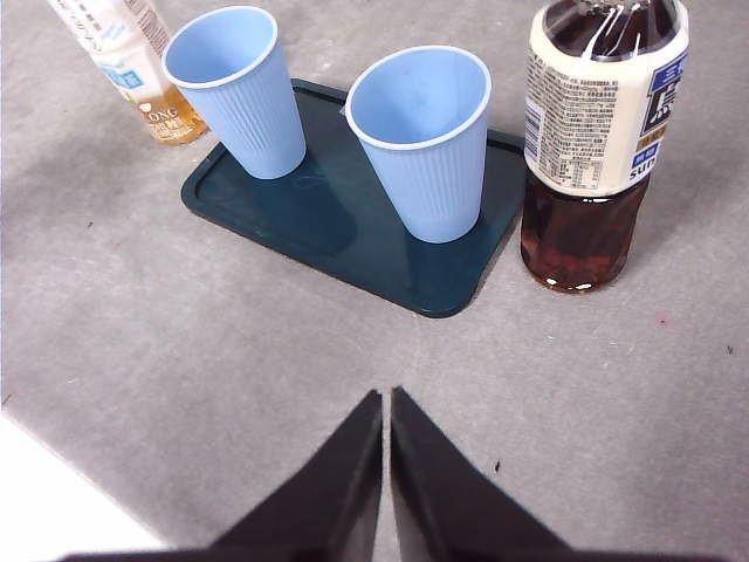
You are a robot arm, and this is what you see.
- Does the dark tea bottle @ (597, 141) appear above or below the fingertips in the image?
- above
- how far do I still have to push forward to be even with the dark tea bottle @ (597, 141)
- 12.9 cm
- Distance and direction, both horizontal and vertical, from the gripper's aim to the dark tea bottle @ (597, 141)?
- 9.1 cm to the right, 4.5 cm up
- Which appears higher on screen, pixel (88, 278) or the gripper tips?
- pixel (88, 278)
